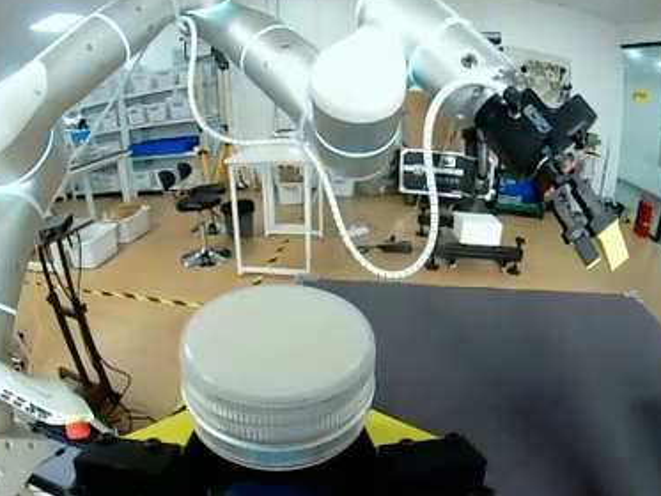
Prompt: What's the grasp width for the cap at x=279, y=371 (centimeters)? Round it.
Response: 4 cm

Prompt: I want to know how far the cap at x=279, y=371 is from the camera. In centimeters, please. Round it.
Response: 7 cm

